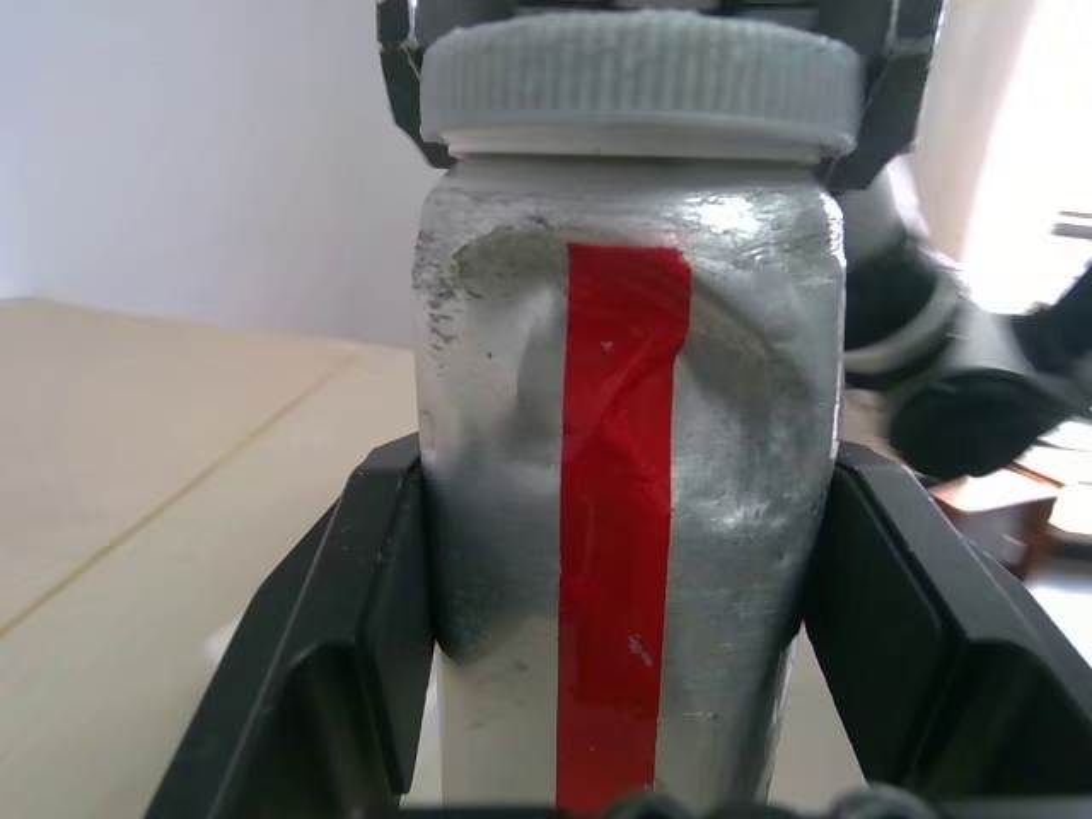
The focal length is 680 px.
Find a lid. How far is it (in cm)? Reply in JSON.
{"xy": [620, 84], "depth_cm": 5.8}
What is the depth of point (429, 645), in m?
0.08
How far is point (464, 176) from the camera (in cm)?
6.9
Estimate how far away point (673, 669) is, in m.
0.07
